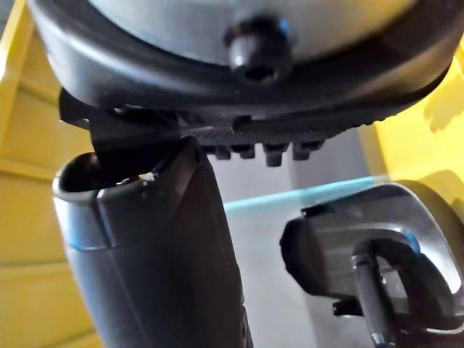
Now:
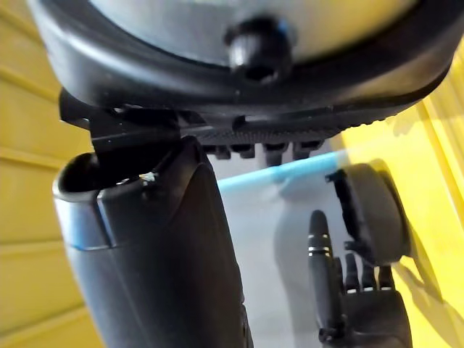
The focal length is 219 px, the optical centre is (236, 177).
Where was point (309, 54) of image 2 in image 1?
on the gripper
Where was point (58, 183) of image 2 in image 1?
on the gripper
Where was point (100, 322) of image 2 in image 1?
on the gripper
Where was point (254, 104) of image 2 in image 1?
on the gripper
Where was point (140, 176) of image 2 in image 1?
on the gripper
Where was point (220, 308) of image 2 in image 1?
on the gripper
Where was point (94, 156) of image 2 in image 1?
on the gripper
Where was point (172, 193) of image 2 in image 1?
on the gripper
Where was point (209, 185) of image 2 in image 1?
on the gripper
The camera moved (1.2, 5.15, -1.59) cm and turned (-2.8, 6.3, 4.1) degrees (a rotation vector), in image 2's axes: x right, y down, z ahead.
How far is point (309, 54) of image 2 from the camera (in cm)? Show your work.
In image 1: it moves with the camera, so can't triangulate
Depth by eye ≈ 5.1 cm
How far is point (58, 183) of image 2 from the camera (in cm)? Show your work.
In image 1: it moves with the camera, so can't triangulate
Depth by eye ≈ 6.1 cm
